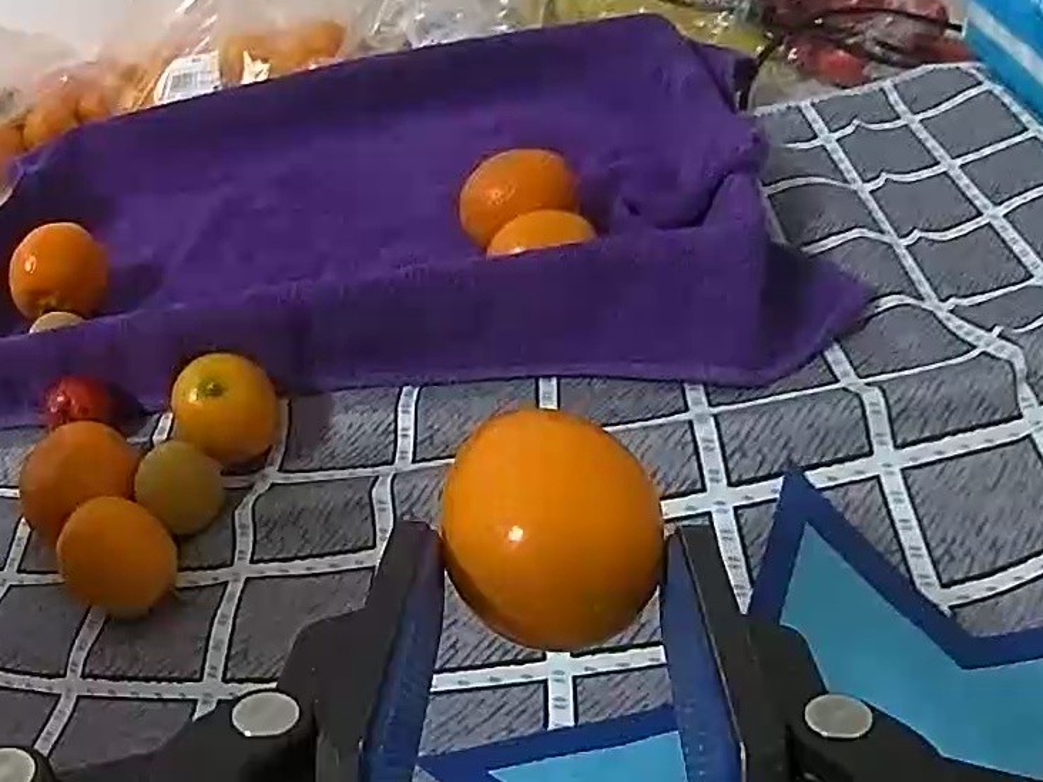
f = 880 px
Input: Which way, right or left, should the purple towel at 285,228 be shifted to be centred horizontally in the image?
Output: right
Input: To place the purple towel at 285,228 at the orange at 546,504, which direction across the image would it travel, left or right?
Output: right
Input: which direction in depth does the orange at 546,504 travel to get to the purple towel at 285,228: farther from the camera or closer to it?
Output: farther
